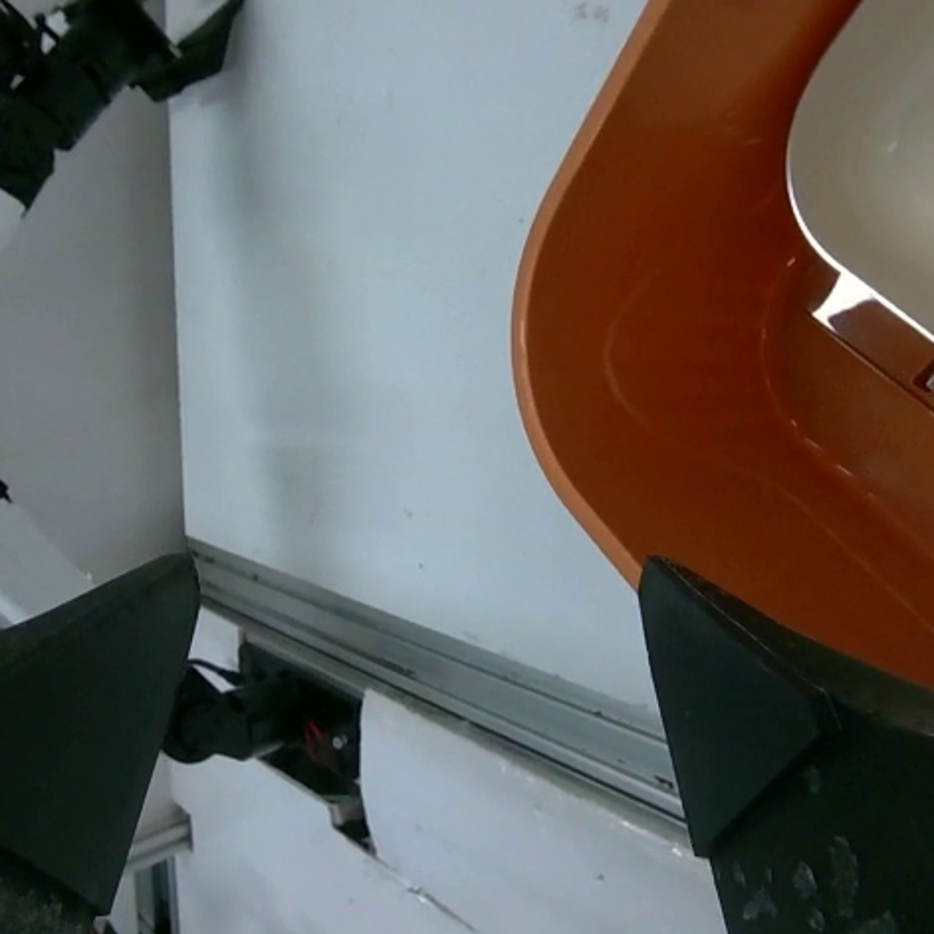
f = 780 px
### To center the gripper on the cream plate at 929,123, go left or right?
Right.

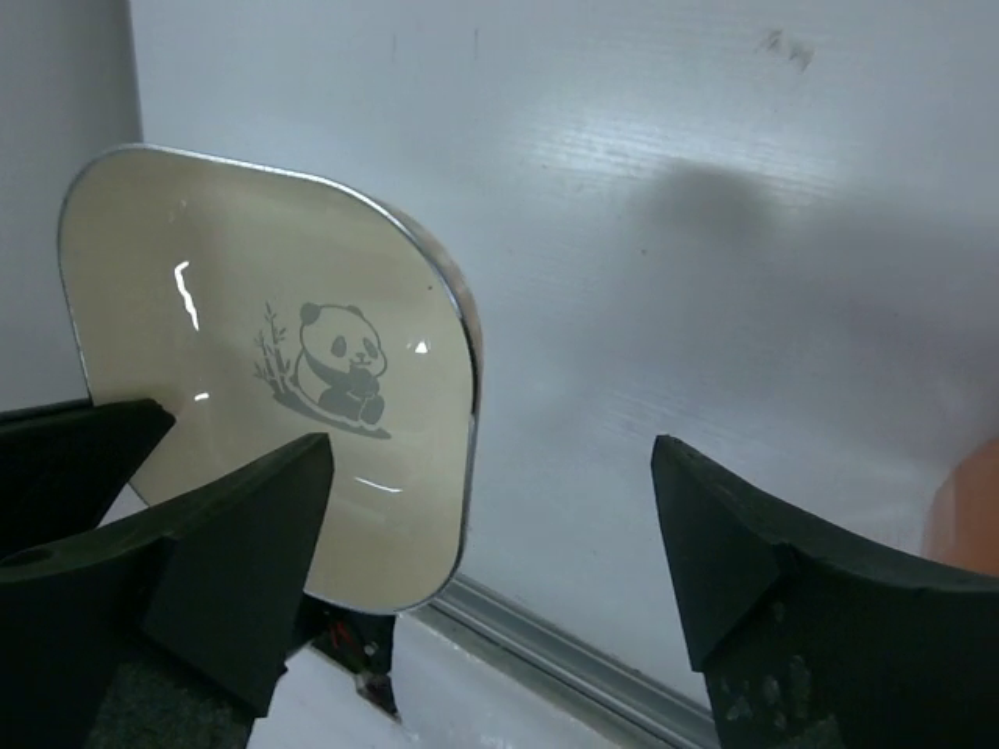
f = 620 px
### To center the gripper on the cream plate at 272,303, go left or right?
Left.

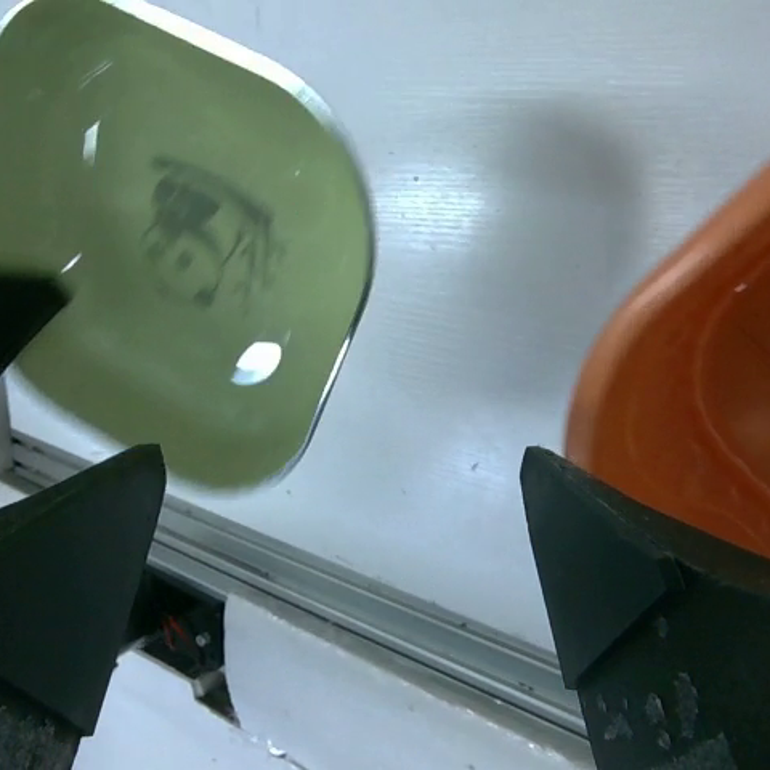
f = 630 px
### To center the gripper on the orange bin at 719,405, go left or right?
Right.

